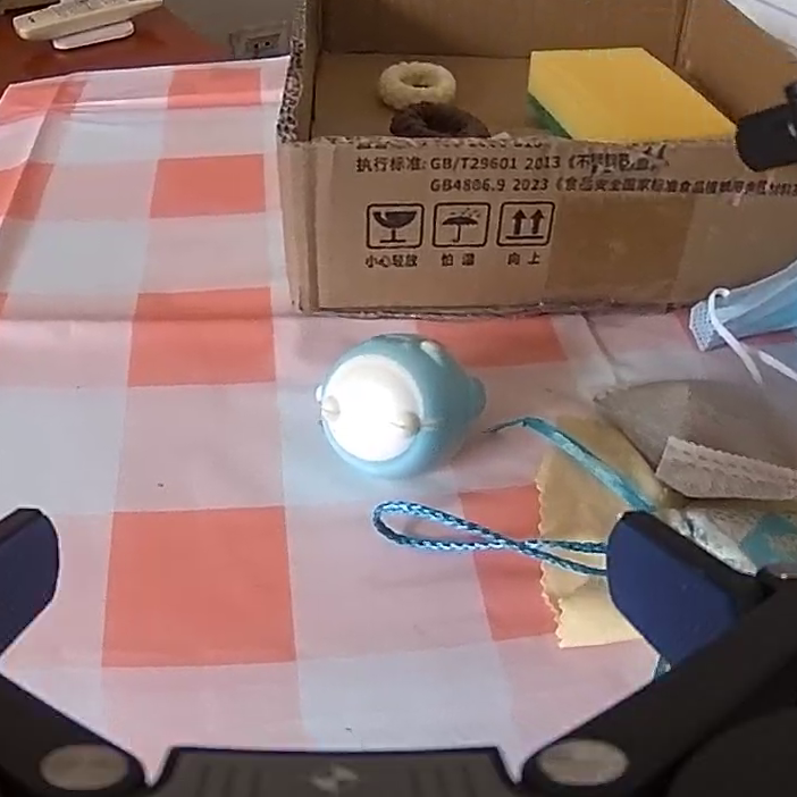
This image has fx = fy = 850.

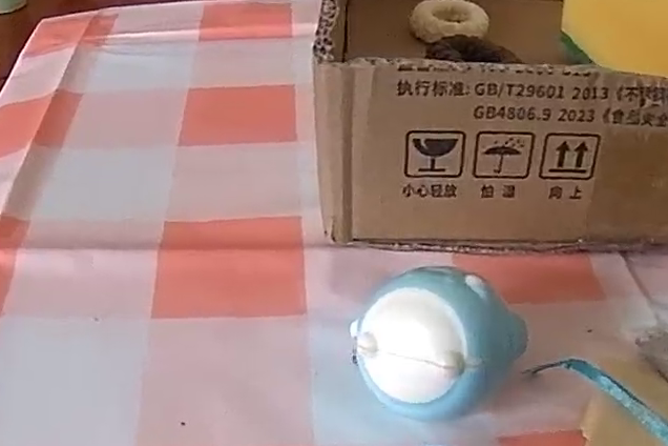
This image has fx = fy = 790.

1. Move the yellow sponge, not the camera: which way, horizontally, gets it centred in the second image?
left
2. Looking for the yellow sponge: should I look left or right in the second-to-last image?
right
